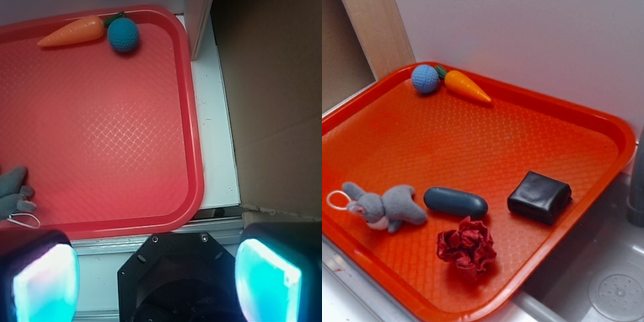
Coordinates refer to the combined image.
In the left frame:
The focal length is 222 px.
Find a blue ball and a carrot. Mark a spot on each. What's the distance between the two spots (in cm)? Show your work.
Blue ball: at (123, 34), depth ≈ 27.4 cm
Carrot: at (71, 31), depth ≈ 28.8 cm
Offset in the image plane ≈ 7.3 cm
Depth offset = 28.8 - 27.4 = 1.4 cm
Total distance = √(offset in the image plane² + depth offset²) = √(7.3² + 1.4²) = 7.4 cm
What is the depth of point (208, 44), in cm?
30.7
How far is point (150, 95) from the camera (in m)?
0.300
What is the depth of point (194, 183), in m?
0.282
